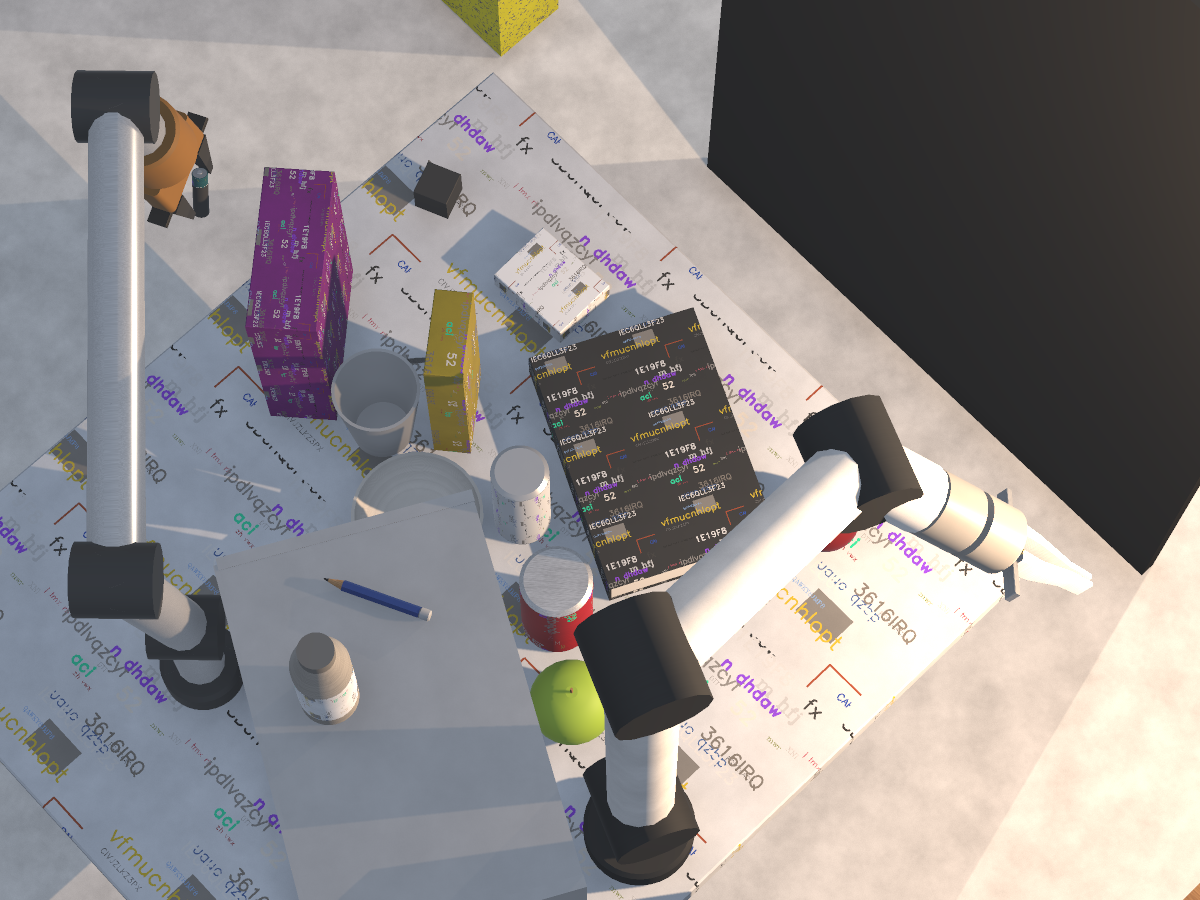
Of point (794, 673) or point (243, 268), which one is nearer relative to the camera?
point (794, 673)

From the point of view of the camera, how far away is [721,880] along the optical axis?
11.247 feet

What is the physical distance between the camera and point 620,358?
2807 mm

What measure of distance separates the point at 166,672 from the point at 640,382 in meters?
0.515

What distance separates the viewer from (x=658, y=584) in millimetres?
2768

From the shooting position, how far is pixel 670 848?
2597 millimetres

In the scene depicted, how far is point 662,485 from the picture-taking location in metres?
2.765

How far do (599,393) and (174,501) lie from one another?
16.18 inches

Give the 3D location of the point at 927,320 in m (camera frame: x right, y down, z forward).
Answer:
(0.386, -0.153, 3.516)

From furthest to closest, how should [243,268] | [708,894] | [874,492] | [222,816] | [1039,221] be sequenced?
[243,268] → [708,894] → [1039,221] → [222,816] → [874,492]

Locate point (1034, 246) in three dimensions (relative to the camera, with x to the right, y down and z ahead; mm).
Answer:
(457, -214, 3133)

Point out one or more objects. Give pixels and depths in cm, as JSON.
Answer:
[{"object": "book", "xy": [647, 448], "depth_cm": 277.7}, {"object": "can", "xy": [555, 597], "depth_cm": 263.7}]

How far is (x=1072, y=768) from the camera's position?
11.399 ft

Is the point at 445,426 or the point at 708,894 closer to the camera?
the point at 445,426

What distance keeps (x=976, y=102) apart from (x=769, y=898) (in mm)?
980

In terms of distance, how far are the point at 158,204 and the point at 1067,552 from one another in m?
1.414

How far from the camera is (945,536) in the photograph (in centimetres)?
236.1

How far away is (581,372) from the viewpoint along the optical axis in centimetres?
280.2
